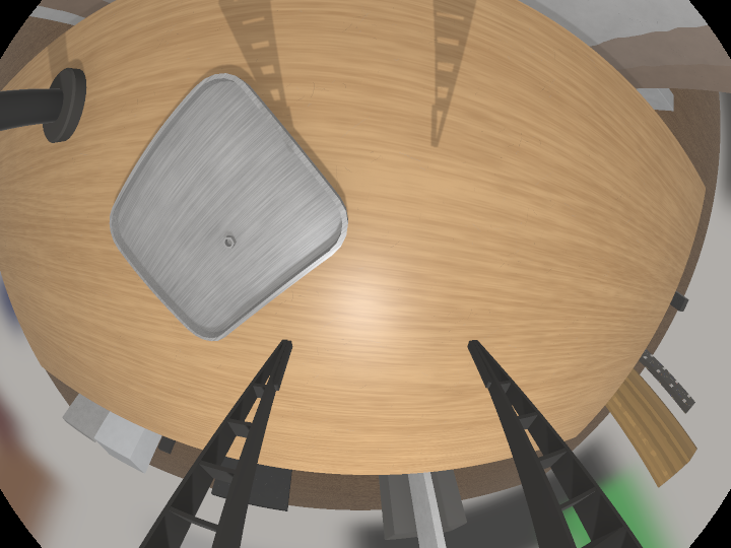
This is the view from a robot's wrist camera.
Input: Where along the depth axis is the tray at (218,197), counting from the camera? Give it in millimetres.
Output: 185 millimetres
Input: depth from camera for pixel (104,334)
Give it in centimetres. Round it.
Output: 24 centimetres
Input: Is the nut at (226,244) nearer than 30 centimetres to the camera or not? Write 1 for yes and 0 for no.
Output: 1
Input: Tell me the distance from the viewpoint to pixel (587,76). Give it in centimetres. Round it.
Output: 14 centimetres
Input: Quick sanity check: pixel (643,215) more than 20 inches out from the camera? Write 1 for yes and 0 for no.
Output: 0
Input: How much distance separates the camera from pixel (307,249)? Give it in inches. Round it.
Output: 8 inches
